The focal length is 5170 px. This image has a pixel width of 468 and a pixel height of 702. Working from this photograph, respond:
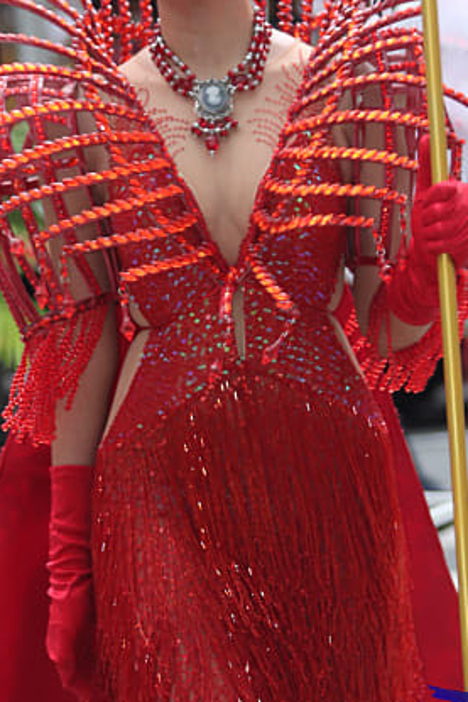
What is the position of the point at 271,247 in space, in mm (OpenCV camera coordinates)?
(52, -144, 7207)

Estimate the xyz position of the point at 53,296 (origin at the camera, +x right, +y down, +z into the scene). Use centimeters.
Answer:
(-26, -8, 742)

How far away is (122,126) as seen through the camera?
24.0 feet

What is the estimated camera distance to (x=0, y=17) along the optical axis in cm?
1255

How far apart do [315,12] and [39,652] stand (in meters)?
1.07

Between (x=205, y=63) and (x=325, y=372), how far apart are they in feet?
1.59

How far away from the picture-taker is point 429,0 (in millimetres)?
6614

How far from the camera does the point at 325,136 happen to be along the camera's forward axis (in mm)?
7210

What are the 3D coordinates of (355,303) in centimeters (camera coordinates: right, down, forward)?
(18, -7, 760)

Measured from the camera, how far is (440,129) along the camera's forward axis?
6799mm

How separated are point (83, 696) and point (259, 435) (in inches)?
22.4

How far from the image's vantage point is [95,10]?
769 cm

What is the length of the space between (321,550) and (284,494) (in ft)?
0.33

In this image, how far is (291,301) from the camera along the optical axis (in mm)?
7213

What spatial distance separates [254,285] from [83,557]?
0.50 metres

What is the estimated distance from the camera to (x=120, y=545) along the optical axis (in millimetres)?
7250

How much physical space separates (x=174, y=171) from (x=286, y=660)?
698 mm

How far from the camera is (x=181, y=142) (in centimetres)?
730
